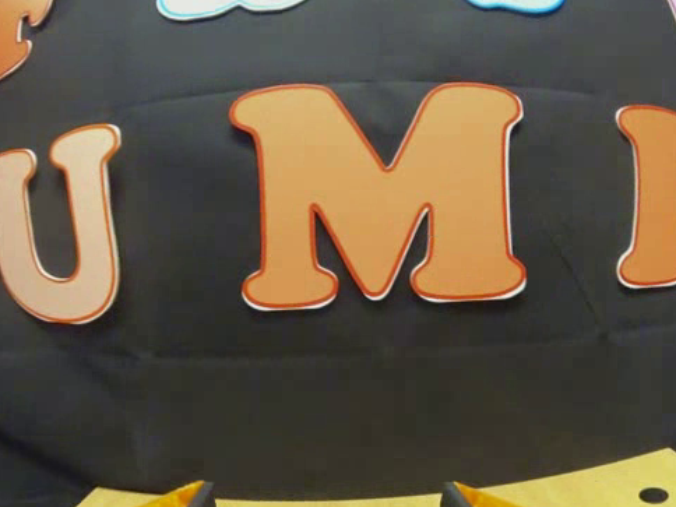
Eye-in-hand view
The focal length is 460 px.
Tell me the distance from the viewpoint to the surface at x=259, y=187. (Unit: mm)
Estimated at 562 mm.
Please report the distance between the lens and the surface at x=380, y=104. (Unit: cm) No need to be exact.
It's roughly 54 cm from the lens.
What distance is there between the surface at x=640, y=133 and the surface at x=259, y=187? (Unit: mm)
Estimated: 563 mm.
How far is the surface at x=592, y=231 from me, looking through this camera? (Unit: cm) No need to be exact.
Estimated at 60 cm.
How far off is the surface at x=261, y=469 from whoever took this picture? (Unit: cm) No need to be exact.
Close to 65 cm.
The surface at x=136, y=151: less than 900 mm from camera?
yep
